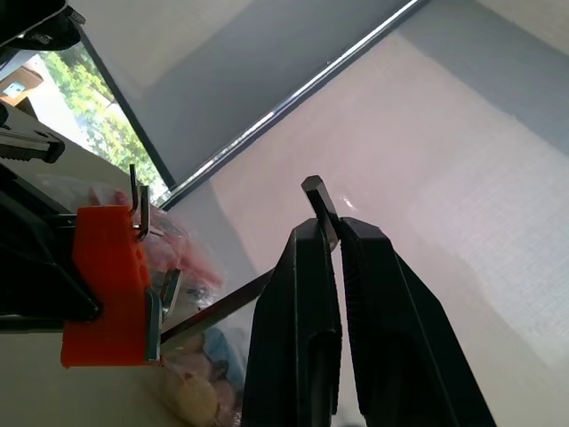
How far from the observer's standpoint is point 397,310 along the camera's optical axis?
65 millimetres

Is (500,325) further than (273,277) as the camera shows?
Yes

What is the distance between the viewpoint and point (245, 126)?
900 millimetres

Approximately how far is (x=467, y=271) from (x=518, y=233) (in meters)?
0.10

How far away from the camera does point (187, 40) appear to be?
0.90m

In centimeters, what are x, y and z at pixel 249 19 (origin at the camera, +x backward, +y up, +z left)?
(-86.7, 47.8, 7.8)

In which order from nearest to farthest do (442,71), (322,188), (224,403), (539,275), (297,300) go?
(297,300) → (322,188) → (224,403) → (539,275) → (442,71)

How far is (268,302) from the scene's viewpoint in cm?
7.0

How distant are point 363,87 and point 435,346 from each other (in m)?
0.81

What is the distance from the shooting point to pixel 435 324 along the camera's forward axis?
0.212 ft

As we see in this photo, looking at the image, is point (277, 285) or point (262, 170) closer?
point (277, 285)

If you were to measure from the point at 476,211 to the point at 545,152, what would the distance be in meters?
0.15

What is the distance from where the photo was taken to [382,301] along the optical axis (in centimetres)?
6.7

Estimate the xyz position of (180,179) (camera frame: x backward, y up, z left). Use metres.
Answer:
(-0.953, 0.090, 0.273)

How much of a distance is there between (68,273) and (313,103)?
79.0 cm

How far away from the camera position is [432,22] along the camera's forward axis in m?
0.77

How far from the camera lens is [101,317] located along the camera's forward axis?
11.5 cm

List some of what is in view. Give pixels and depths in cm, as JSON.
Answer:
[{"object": "loose hex key", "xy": [222, 306], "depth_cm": 13.9}, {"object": "holder", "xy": [107, 284], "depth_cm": 12.1}]
